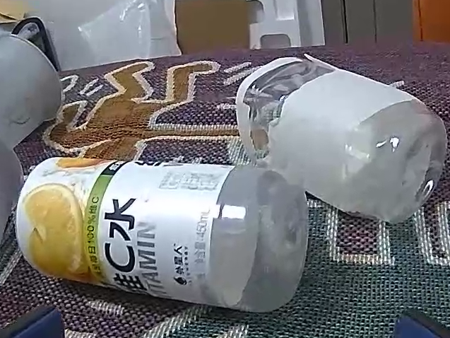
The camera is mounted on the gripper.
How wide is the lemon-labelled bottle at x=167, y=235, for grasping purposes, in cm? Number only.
5.7
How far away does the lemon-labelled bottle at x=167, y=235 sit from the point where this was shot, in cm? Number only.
20.4
